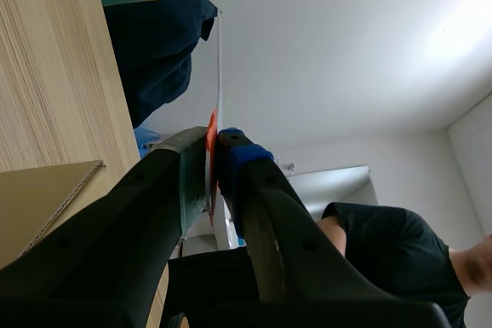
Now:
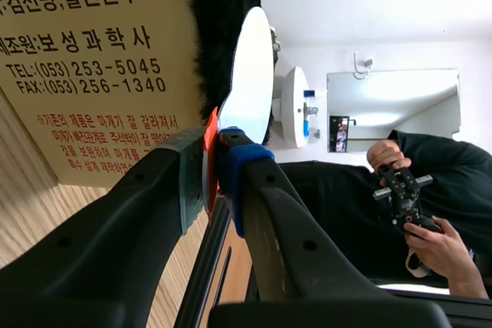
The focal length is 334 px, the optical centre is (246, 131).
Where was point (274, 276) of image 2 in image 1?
on the gripper
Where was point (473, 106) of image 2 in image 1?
[387, 196]
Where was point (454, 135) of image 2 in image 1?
hidden
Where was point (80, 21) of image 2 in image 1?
out of view
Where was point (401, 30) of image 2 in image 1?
[313, 135]
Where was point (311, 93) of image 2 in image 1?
hidden
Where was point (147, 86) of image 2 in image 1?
out of view
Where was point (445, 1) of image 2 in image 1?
[344, 111]
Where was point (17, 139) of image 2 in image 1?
out of view
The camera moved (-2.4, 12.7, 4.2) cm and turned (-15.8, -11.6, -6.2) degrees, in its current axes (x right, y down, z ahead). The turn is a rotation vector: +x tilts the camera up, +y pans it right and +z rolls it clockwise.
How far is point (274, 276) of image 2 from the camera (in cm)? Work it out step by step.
In image 1: it moves with the camera, so can't triangulate
Estimated depth ~ 6.9 cm
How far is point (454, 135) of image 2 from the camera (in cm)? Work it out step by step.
In image 1: hidden, so can't triangulate
Estimated depth ~ 216.6 cm
